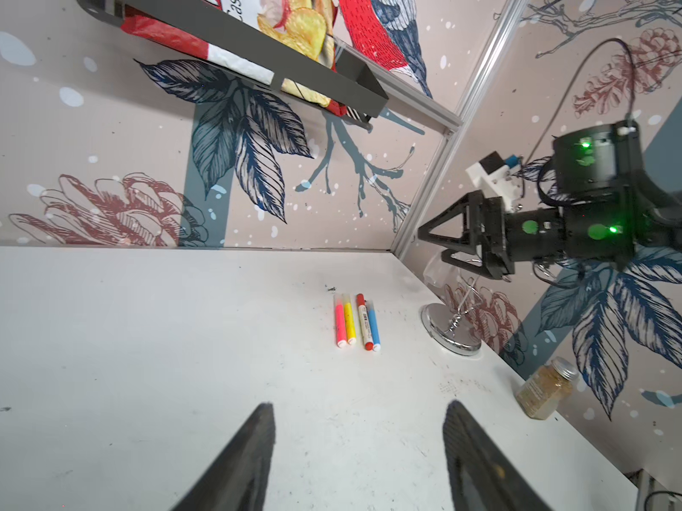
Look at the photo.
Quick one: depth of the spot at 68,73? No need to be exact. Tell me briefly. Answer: The z-distance from the camera to the spot at 68,73 is 0.41 m.
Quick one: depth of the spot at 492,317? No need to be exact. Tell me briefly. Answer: The z-distance from the camera to the spot at 492,317 is 0.75 m.
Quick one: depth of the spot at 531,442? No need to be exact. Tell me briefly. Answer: The z-distance from the camera to the spot at 531,442 is 0.48 m.
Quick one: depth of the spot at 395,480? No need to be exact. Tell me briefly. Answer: The z-distance from the camera to the spot at 395,480 is 0.35 m.
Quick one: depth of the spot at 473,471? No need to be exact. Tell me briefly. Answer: The z-distance from the camera to the spot at 473,471 is 0.07 m.
